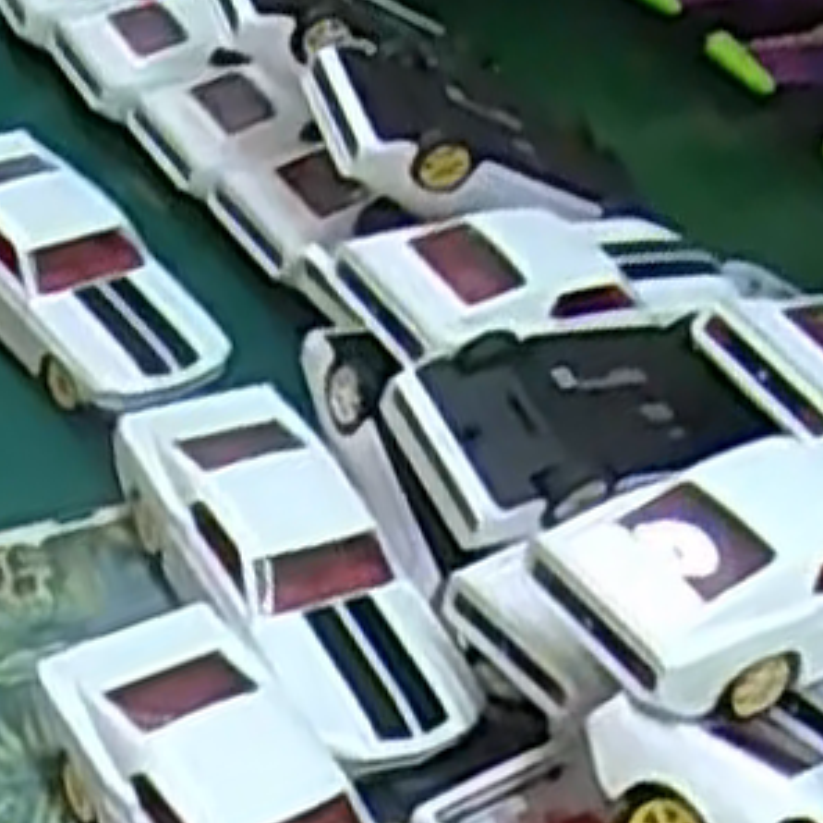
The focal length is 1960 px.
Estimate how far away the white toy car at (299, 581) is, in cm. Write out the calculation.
Edge pixels: (177, 401), (409, 767)
Actual size ~ 11.4 cm
Size in pixels = sqrt((409 - 177)**2 + (767 - 401)**2) = 433 px
Depth = focal length * actual size / size in pixels = 1960 * 11.4 / 433 = 51.6 cm
